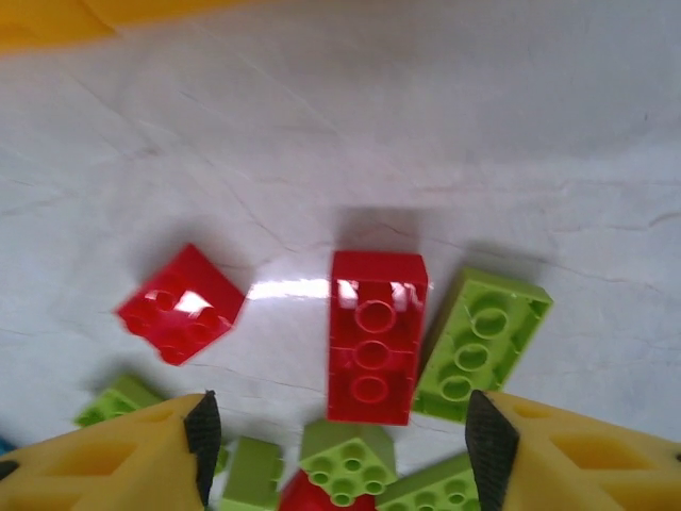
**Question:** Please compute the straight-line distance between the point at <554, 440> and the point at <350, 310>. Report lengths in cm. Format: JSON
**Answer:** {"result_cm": 8.1}

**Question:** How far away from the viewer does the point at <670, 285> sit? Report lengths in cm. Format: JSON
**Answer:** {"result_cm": 15.1}

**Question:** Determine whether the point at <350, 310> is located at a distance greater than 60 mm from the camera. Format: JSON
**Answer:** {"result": true}

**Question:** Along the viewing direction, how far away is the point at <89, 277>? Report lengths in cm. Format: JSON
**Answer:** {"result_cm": 16.4}

